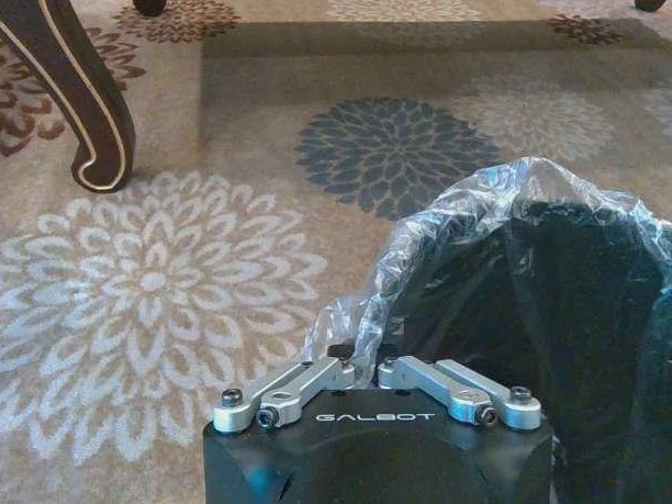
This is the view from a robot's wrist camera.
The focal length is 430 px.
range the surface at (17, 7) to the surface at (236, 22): 0.728m
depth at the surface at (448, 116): 0.881m
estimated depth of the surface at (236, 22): 1.120m
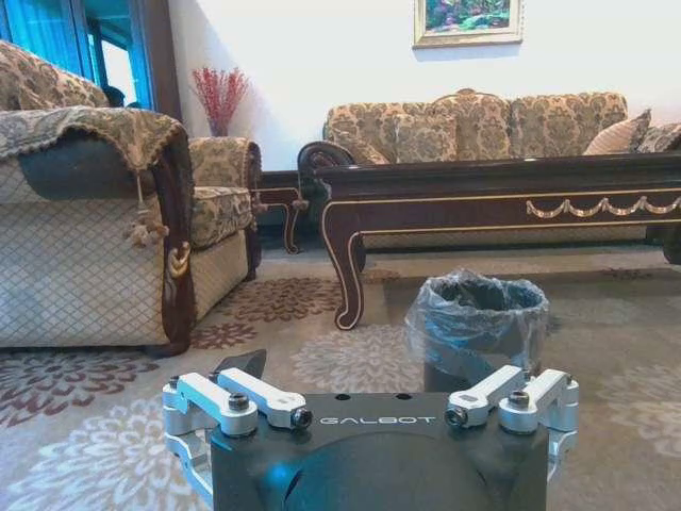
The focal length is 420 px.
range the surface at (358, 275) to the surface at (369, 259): 1.046m
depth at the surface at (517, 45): 3.033m
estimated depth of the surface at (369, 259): 2.353m
